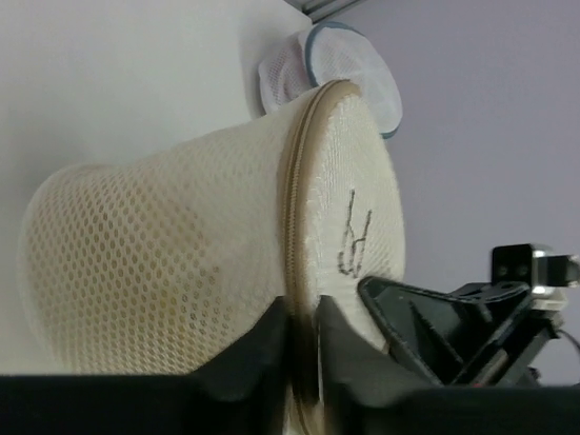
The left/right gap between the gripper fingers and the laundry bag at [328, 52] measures 2.9 centimetres to the right.
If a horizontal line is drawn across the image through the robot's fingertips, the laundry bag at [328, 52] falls above it.
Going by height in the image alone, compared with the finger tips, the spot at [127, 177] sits higher.
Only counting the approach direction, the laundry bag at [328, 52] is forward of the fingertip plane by 41.8 centimetres.
